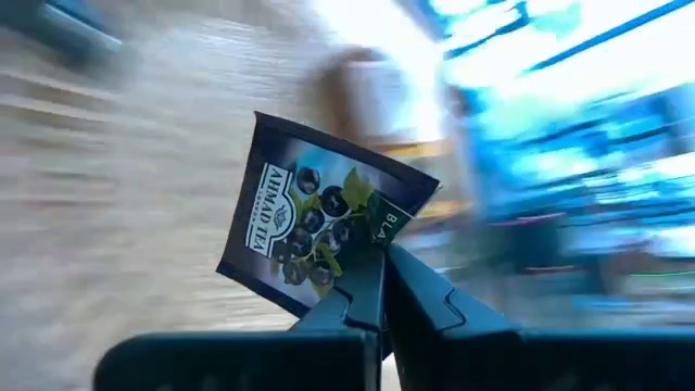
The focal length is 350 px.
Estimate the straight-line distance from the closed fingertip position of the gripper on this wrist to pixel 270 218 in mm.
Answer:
39

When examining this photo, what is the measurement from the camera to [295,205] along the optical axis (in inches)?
4.32

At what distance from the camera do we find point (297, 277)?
11.2cm

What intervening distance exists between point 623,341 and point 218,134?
0.778ft

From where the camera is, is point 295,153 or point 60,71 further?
point 60,71

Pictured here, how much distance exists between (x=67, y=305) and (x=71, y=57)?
0.132 m

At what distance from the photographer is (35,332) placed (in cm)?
14.8

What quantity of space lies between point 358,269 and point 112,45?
0.716 feet

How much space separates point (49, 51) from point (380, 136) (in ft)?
0.834

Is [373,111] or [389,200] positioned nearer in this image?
[389,200]

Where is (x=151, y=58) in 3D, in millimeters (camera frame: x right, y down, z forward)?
(-127, -87, 220)

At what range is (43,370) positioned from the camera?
0.476 feet

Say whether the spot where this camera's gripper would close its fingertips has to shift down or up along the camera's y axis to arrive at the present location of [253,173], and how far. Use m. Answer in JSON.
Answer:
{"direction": "up", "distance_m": 0.026}

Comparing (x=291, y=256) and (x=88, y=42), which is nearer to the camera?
(x=291, y=256)

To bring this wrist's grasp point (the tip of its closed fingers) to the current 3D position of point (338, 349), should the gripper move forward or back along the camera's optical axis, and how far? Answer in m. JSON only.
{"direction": "back", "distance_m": 0.075}

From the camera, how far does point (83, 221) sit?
170 millimetres

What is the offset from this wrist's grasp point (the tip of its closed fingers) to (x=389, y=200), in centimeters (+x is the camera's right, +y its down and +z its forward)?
(0.0, -1.7, -0.9)

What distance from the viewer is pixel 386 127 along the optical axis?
36.6cm

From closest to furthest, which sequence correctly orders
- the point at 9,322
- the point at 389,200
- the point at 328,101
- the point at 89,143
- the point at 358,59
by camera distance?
the point at 389,200
the point at 9,322
the point at 89,143
the point at 328,101
the point at 358,59

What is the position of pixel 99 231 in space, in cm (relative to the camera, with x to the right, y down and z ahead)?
(-12.5, 1.8, 17.2)

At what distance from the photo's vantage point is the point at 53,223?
6.38 inches

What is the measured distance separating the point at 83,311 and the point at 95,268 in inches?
0.76

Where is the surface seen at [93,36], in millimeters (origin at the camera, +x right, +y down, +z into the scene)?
(-150, -93, 201)

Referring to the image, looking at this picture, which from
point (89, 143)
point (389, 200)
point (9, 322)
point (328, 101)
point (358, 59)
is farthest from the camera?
point (358, 59)

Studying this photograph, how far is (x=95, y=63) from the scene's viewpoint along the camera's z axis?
19.7 centimetres

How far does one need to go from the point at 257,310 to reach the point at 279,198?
4.90 inches

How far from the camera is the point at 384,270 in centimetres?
8.5
